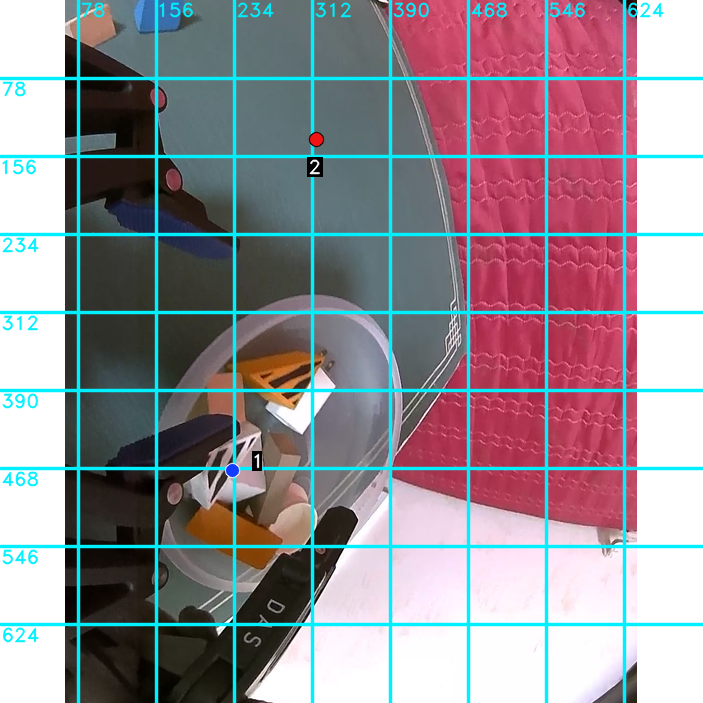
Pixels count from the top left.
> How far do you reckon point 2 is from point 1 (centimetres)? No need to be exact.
Around 24 centimetres
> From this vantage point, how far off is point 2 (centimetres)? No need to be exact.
Around 20 centimetres
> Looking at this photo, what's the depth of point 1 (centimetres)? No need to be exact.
Around 15 centimetres
